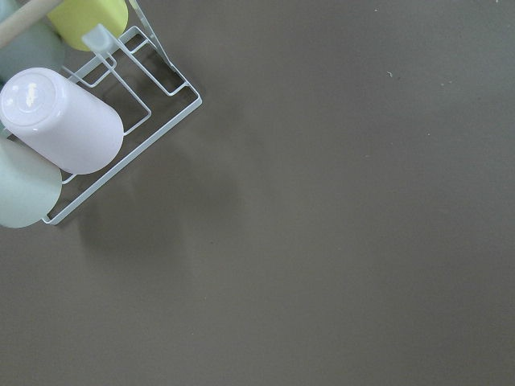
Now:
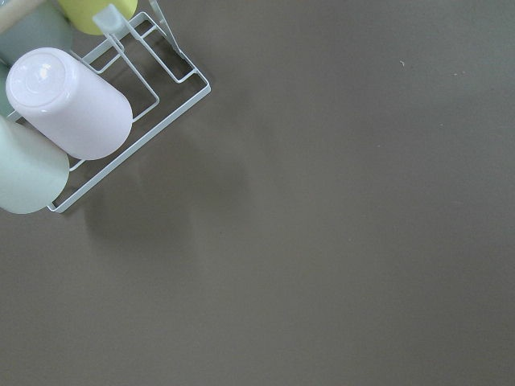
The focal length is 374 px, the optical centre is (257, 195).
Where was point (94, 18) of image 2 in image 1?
[83, 37]
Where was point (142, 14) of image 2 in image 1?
[134, 28]
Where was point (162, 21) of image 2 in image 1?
[152, 36]
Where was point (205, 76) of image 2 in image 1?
[196, 89]
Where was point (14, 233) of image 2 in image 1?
[10, 245]
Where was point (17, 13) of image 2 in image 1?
[8, 34]
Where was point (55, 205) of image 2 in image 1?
[50, 217]
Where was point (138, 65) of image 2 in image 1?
[130, 79]
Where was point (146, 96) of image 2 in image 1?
[138, 110]
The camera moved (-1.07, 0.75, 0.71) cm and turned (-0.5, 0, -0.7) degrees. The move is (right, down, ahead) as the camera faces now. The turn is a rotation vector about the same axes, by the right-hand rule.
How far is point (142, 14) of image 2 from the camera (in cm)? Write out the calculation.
Match in image 1: (134, 28)
Lens distortion: small
Without the rotation = (134, 28) rotated by (0.5, 0, 0.7) degrees = (136, 23)
Shift in y = 23 - 14 = 9 px, too small to triangulate
Estimated depth ≈ 46.1 cm
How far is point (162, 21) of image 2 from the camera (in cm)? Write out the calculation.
Match in image 1: (152, 36)
Lens distortion: small
Without the rotation = (152, 36) rotated by (0.5, 0, 0.7) degrees = (154, 31)
Shift in y = 31 - 21 = 10 px
Pixels from centre = 31 - 195 = -164 px
Depth = (focal length · move down - pixels from centre · move ahead) / shift = (374 · 0.75 - (-164) · 0.71) / 10 = (280.5 - (-116.44)) / 10 = 396.94 / 10 = 39.7 cm
